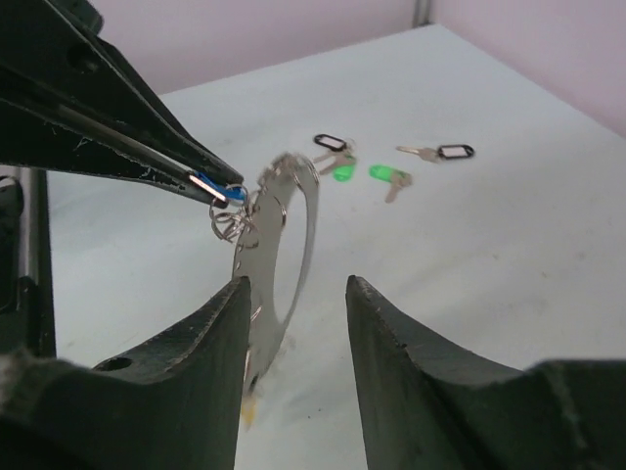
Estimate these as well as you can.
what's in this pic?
A wrist-camera style view of a pale table with several tagged keys, a grey looped strip, open black gripper fingers in front and another black arm at upper left.

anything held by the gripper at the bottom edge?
Its fingers are apart with no clear grip on anything, though a grey looped strip shows right by the left finger.

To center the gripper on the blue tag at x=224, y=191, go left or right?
Left

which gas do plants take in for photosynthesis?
Carbon dioxide

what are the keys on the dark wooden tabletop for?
The tabletop is white rather than dark wood, and nothing shows what the keys are for.

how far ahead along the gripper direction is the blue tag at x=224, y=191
3.5 centimetres

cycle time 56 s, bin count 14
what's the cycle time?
56 s

